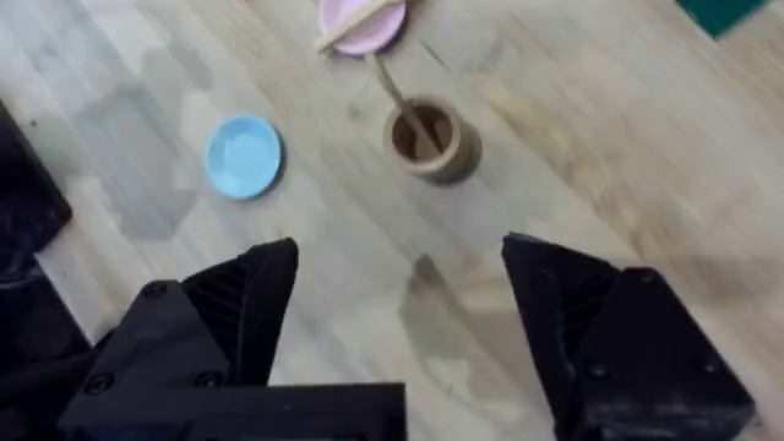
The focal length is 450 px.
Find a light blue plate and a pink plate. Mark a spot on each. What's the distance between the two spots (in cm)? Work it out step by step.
Light blue plate: at (243, 147), depth ≈ 41.8 cm
Pink plate: at (371, 36), depth ≈ 38.4 cm
Offset across the image ≈ 15.2 cm
Depth offset = 41.8 − 38.4 = 3.4 cm
Straight-line distance = √(offset across the image² + depth offset²) = √(15.2² + 3.4²) = 15.6 cm
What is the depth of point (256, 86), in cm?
42.1
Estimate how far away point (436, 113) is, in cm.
32.5
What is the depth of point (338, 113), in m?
0.398
